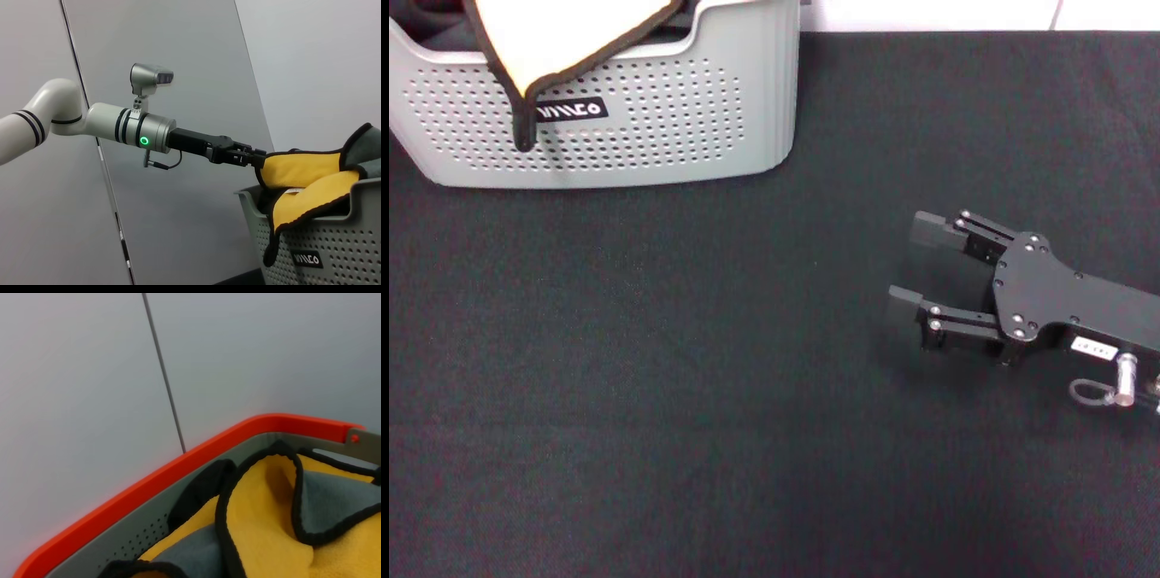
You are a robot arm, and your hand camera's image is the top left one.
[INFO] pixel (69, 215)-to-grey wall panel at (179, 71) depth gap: 126 mm
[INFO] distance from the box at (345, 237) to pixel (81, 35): 594 mm
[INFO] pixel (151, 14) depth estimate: 769 mm
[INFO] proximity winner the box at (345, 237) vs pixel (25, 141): the box at (345, 237)
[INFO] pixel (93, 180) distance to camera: 681 mm
